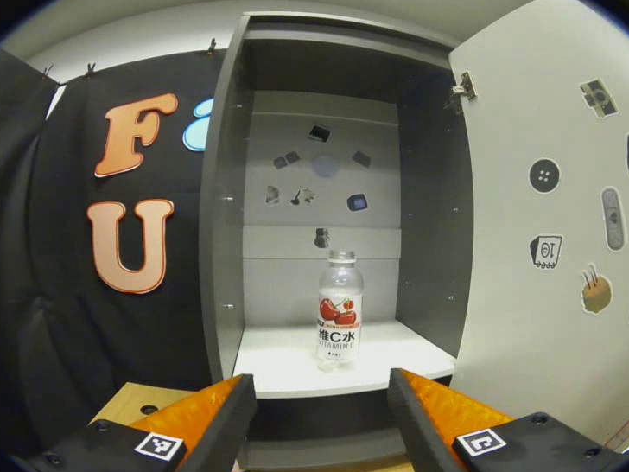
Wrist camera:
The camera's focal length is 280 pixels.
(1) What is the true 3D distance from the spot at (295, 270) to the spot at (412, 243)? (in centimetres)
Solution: Best guess: 26.3 centimetres.
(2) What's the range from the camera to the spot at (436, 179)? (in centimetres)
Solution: I'd estimate 48.1 centimetres.
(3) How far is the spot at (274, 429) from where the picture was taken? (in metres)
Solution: I'd say 0.414 metres.
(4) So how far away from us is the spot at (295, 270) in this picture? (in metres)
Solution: It's 0.592 metres away.
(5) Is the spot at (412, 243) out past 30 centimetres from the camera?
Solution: yes
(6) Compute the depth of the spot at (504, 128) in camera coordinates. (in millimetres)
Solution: I'd estimate 275 millimetres.
